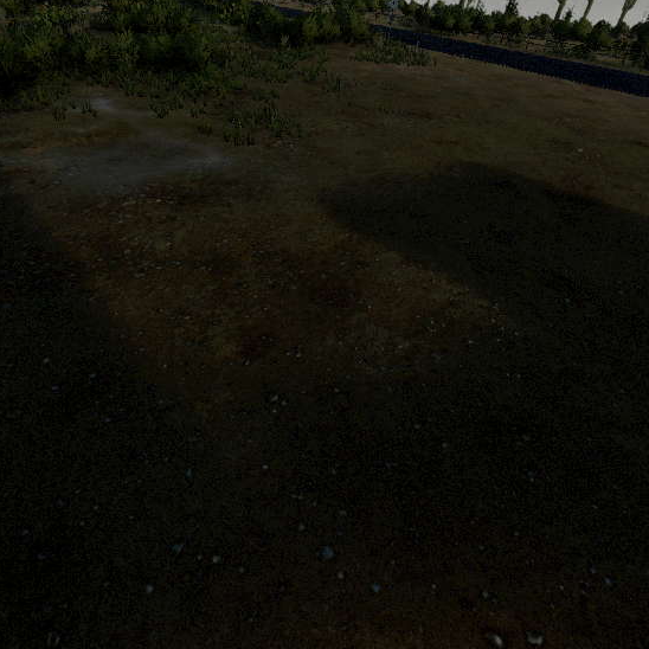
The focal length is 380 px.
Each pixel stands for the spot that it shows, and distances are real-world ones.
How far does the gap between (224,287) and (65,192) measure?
462 centimetres

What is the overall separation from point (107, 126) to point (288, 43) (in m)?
17.2

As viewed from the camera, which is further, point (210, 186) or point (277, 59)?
point (277, 59)

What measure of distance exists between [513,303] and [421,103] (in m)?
12.5

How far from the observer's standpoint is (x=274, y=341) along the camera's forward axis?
15.3ft

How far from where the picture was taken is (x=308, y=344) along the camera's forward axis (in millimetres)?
4687

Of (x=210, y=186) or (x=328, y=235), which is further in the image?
(x=210, y=186)

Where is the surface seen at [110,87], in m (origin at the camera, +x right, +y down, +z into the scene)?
(-8.17, -9.07, 14.38)

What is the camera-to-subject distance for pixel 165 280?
5460mm

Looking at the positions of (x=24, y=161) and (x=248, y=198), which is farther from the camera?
(x=24, y=161)

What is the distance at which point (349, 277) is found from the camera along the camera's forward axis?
574cm

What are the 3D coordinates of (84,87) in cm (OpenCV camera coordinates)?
(-895, -885, 1402)

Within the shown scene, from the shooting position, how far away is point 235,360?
439cm

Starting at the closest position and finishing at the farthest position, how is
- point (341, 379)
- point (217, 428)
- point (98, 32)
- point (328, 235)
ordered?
1. point (217, 428)
2. point (341, 379)
3. point (328, 235)
4. point (98, 32)

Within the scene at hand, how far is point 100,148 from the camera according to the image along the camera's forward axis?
370 inches

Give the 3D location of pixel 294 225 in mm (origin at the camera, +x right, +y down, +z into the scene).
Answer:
(-547, -1775, 6807)

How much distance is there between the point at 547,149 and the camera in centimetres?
1148

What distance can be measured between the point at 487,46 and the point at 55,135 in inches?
1308

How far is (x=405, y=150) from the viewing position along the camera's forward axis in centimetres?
1062

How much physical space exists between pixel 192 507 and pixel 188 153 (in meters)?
9.00

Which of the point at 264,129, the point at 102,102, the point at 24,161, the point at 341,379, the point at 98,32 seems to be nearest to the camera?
the point at 341,379

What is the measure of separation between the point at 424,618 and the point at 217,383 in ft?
9.06

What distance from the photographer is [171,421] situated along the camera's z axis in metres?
3.68
